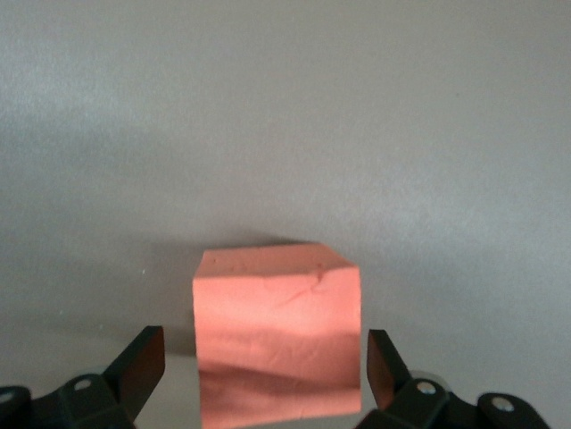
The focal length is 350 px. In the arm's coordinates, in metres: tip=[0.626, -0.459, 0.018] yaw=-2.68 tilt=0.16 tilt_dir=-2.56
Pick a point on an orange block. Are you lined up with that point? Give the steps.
Orange block: at (278, 335)
Where the gripper would land: (266, 349)
Gap right in the picture ≈ 0.002 m
Gap up in the picture ≈ 0.021 m
Picture right, in the arm's axes = (cos(yaw), sin(yaw)) = (cos(-2.68), sin(-2.68)) = (-0.895, -0.445)
Picture up, in the arm's axes = (-sin(yaw), cos(yaw)) = (0.445, -0.895)
Move = gap right * picture right + gap up * picture up = 0.002 * (-0.895, -0.445) + 0.021 * (0.445, -0.895) = (0.008, -0.020) m
Target = tip + move = (0.626, -0.459) + (0.008, -0.020) = (0.634, -0.479) m
Length of the move = sqrt(0.008^2 + (-0.020)^2) = 0.022 m
Lined up (within 0.02 m)? 0.022 >= 0.02, so no
